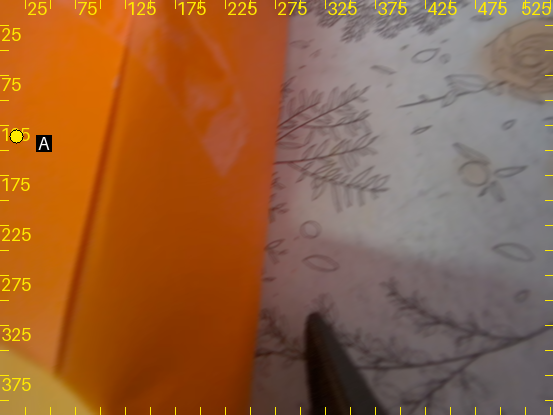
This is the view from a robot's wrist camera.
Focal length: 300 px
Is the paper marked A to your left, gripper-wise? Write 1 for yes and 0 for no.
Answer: 1
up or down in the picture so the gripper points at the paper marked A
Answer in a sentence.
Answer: In the wrist camera image, pointing straight at the paper marked A requires the gripper to move up.
